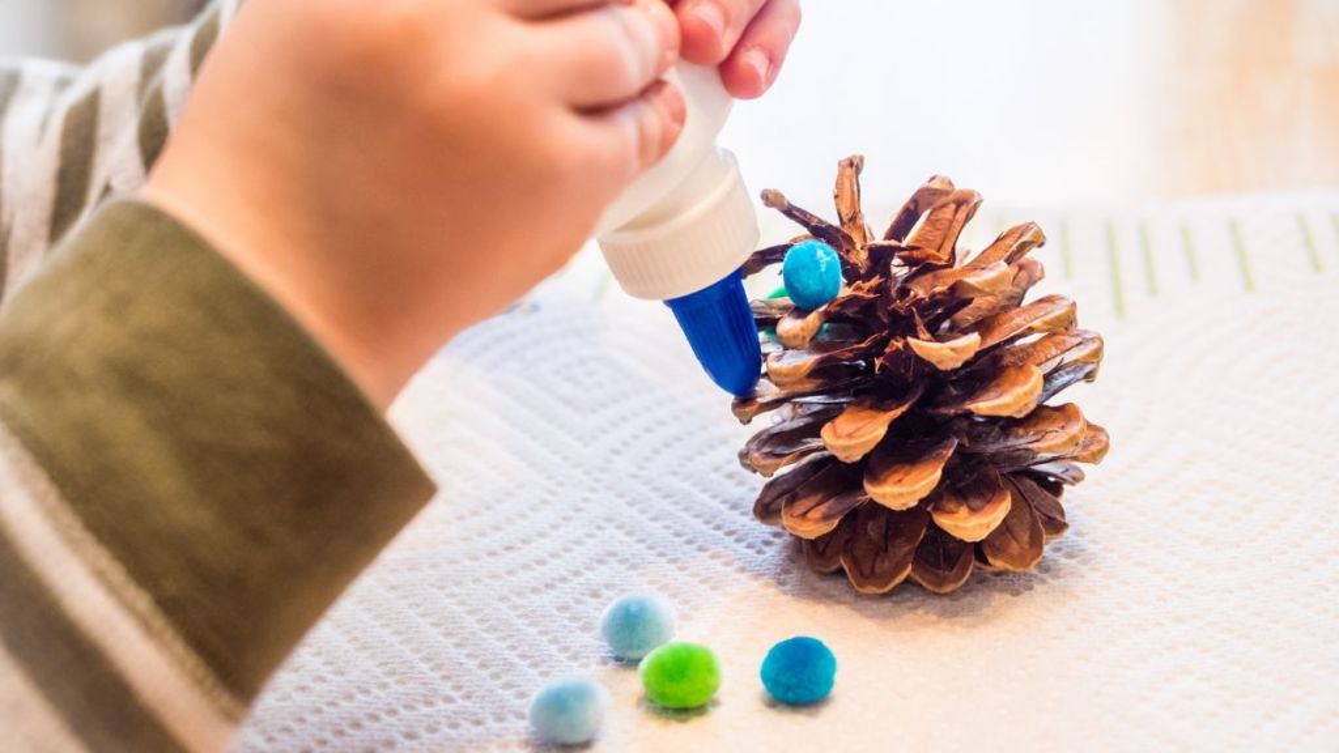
Length of the white bottle cap?
The real-world length of the white bottle cap comes to approximately 22 millimetres.
need width of the light blue pom pom at column 568, row 711
The estimated width of the light blue pom pom at column 568, row 711 is 11 millimetres.
Not the length, the width: how wide is the green pom pom at column 680, row 676?
The green pom pom at column 680, row 676 measures 10 millimetres across.
Can the hand, opened 100 millimetres, get around the pine cone?
Yes.
From this vantage point, how far off is the light blue pom pom at column 568, row 711?
The camera depth at the light blue pom pom at column 568, row 711 is 264 millimetres.
